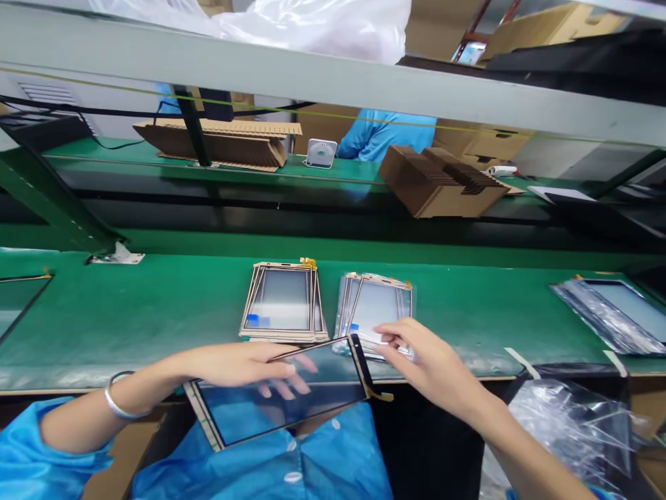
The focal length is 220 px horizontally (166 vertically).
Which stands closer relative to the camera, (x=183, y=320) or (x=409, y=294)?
(x=183, y=320)

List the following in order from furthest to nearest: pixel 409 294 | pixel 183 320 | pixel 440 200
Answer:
pixel 440 200 → pixel 409 294 → pixel 183 320

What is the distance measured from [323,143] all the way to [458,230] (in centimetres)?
91.9

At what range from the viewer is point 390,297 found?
0.500 metres

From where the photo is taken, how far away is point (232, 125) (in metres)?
0.887

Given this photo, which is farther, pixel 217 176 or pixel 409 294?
pixel 217 176

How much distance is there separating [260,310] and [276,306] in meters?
0.030

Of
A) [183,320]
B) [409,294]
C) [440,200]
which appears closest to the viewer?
[183,320]

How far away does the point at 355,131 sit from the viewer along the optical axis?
129.8 centimetres

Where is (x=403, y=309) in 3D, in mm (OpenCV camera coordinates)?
(145, 167, 478)

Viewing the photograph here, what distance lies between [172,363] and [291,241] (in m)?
0.549

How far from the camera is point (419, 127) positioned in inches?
49.43

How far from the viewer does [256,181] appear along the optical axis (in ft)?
3.775

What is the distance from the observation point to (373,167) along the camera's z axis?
142.0 centimetres

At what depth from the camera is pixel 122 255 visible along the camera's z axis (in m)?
0.454

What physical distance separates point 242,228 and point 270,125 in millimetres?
659

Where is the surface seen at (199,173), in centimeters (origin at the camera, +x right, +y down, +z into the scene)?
(-63.8, -48.2, 100.1)

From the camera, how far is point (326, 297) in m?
0.488

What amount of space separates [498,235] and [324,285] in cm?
126.8

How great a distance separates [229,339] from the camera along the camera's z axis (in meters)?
0.369

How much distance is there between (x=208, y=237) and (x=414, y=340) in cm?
63.9

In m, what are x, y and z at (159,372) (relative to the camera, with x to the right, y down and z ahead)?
(-0.168, 0.157, 0.196)
